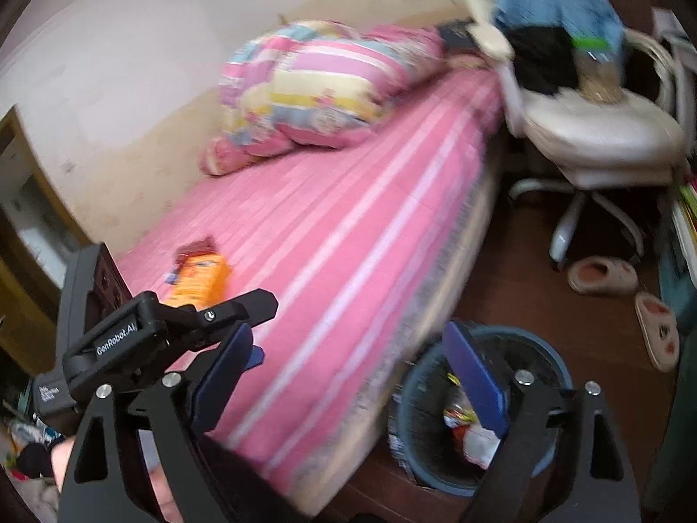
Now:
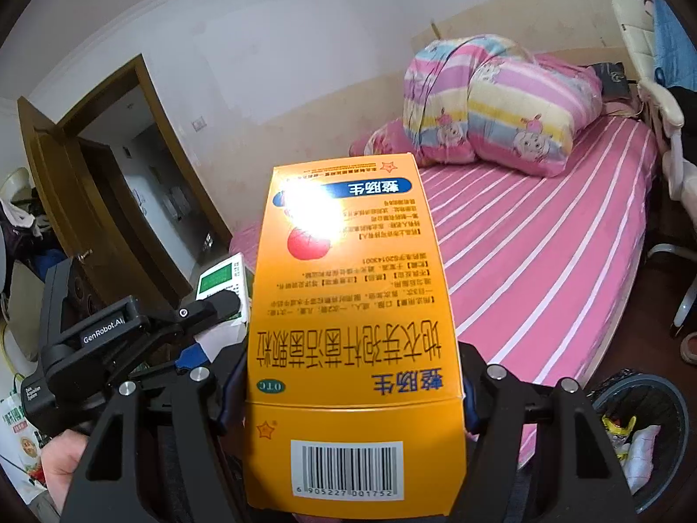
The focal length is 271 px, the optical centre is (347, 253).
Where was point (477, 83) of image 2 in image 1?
[276, 74]
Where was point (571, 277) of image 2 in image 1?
[337, 247]
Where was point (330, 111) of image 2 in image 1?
[184, 124]
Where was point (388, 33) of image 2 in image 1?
[239, 33]
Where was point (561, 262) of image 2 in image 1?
[326, 234]
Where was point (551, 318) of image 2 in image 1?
[309, 294]
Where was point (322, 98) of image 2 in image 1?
[175, 113]
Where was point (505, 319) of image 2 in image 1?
hidden
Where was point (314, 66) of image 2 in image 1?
[166, 83]
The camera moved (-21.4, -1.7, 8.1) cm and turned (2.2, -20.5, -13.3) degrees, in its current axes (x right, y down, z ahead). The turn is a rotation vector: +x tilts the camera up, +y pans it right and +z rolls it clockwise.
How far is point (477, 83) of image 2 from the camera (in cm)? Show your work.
Same point in image 1: (276, 74)
Lens distortion: too large to triangulate
Depth ≈ 58.6 cm
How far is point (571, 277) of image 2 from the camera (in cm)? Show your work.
Same point in image 1: (337, 247)
Lens distortion: too large to triangulate
Depth ≈ 30.7 cm
